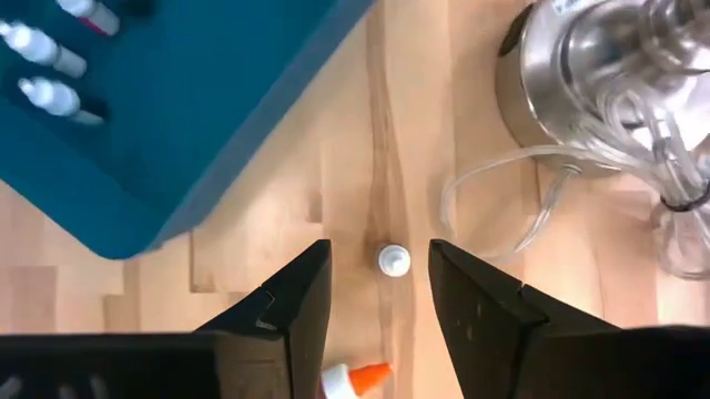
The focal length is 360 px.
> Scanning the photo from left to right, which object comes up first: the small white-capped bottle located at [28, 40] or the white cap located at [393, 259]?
The small white-capped bottle.
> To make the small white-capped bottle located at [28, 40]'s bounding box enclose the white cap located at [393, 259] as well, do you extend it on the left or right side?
Right.
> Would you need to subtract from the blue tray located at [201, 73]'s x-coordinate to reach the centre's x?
No.
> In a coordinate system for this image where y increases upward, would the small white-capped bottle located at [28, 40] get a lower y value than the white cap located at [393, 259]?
No.
